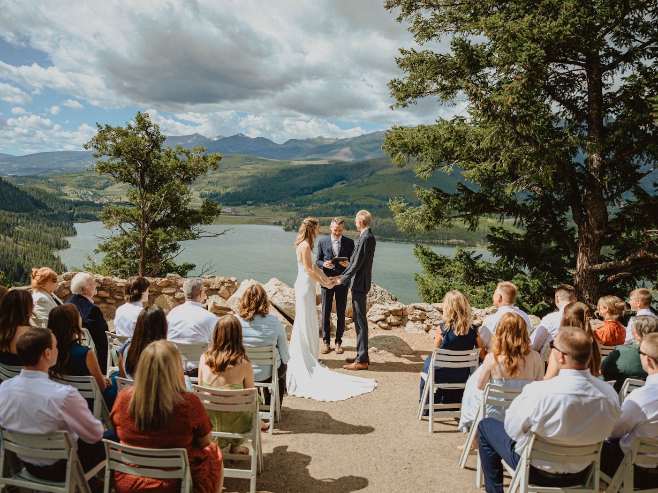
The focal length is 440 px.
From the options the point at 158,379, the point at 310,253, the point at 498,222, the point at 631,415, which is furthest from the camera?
the point at 498,222

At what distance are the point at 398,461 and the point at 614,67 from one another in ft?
39.8

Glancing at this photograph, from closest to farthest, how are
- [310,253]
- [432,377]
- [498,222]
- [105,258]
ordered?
[432,377] → [310,253] → [498,222] → [105,258]

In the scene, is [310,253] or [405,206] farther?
[405,206]

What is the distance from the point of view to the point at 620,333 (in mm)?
4642

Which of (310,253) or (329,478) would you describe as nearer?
(329,478)

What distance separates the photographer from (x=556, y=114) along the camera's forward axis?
38.5 feet

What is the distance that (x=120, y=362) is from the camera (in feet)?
12.4

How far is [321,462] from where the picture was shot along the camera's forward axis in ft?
12.5

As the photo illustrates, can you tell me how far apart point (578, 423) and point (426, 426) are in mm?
2201

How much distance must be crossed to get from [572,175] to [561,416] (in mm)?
10373

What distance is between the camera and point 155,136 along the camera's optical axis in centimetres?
2227

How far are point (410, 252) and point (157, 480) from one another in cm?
5952

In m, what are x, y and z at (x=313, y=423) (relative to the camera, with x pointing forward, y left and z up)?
(4.63, 0.17, -1.86)

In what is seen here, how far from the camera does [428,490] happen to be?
3401 mm

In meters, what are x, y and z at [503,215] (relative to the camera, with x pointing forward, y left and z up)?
(13.07, -5.17, 0.91)

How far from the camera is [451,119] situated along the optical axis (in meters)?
12.4

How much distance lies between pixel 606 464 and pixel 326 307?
439 centimetres

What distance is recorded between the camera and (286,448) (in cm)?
404

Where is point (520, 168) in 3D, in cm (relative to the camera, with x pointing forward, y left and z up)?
(1041, -452, 183)

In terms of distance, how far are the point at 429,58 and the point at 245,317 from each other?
10377 mm

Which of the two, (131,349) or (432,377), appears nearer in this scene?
(131,349)

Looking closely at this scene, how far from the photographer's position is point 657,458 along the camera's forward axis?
2.75m
